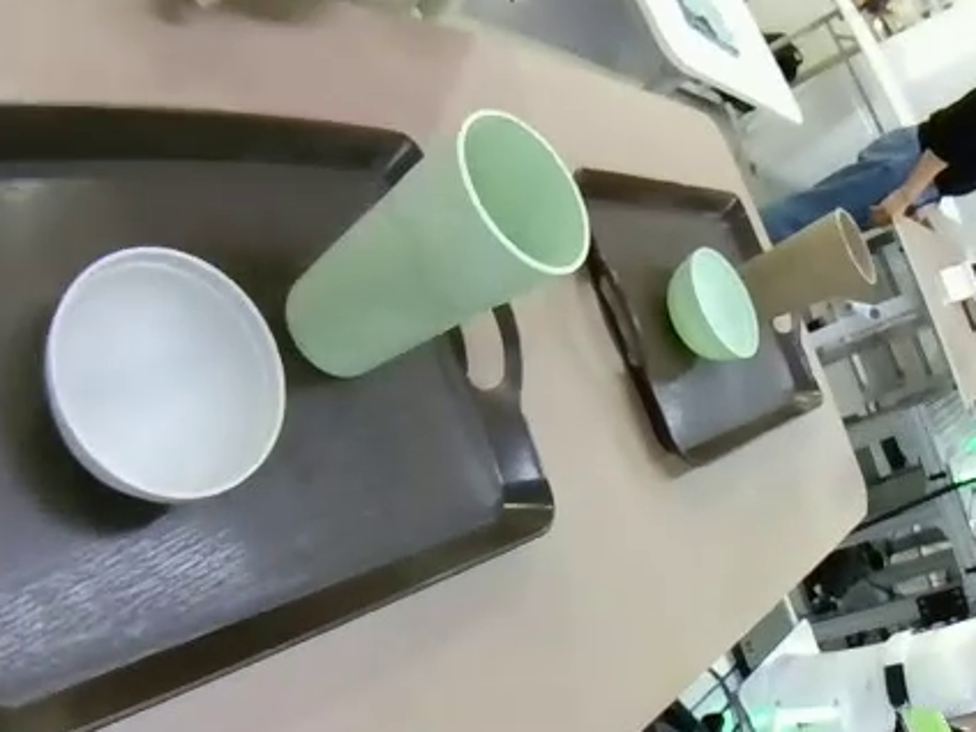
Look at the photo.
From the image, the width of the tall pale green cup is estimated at 0.076 metres.
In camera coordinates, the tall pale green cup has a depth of 0.358 metres.
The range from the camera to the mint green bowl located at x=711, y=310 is 0.860 metres.
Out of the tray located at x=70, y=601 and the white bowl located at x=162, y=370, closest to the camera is the tray.
